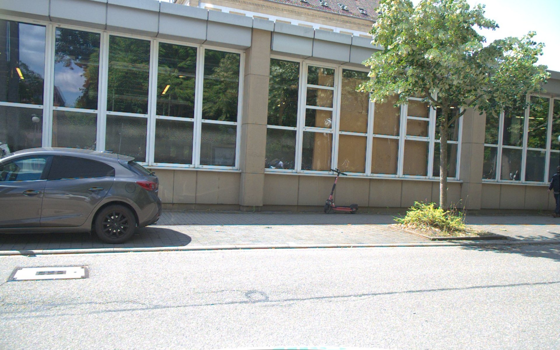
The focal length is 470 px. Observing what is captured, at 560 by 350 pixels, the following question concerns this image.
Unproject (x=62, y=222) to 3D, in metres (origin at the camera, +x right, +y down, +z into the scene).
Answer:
(-3.49, 0.75, 7.40)

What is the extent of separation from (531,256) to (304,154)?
21.9ft

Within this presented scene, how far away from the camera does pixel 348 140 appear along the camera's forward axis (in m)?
14.2

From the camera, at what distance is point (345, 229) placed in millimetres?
10885

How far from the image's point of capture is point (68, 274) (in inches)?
237

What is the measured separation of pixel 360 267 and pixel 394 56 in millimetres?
4778

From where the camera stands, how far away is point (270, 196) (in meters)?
13.0

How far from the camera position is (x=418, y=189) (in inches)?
588

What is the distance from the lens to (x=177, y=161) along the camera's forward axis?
12250mm

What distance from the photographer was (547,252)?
969 cm

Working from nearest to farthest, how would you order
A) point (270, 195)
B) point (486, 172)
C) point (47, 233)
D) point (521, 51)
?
point (47, 233) → point (521, 51) → point (270, 195) → point (486, 172)

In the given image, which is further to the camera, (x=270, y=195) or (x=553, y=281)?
(x=270, y=195)

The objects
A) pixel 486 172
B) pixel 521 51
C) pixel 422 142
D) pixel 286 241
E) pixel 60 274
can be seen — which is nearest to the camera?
pixel 60 274

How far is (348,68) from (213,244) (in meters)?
7.66

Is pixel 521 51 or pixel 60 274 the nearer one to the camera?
pixel 60 274

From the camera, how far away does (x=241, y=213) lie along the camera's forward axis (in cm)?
1244

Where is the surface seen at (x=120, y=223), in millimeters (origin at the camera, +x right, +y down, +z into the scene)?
(-2700, 802, 7769)

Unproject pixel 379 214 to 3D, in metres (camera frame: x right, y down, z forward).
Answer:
(2.84, 1.22, 14.14)

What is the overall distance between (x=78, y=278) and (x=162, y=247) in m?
2.04

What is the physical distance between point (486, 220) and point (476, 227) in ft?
5.71

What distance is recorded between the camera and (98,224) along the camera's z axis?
7.66 m

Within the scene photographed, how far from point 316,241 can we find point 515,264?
3578 millimetres

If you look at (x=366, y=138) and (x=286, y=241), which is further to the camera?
(x=366, y=138)
